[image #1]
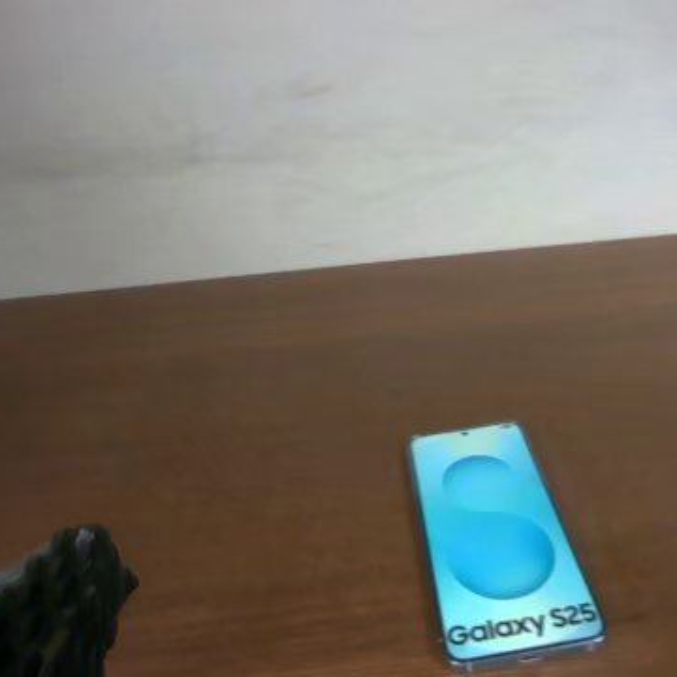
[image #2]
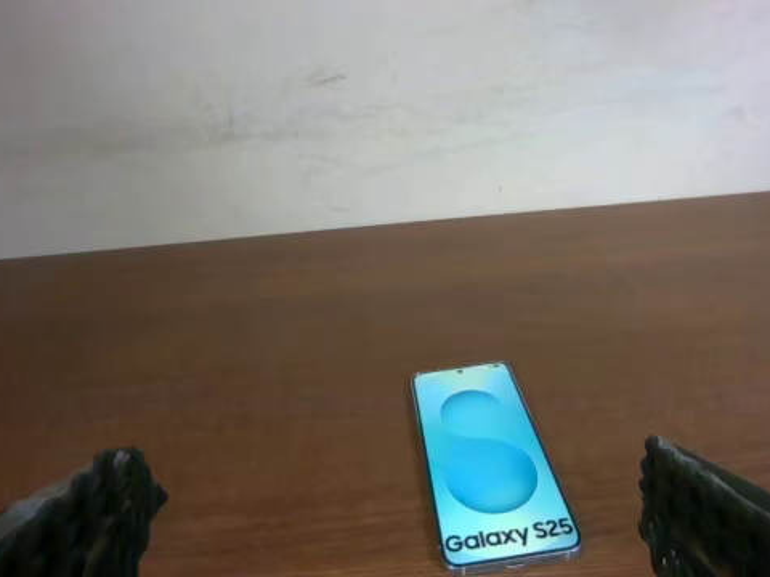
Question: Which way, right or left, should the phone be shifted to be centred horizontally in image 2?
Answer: left

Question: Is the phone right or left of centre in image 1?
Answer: right

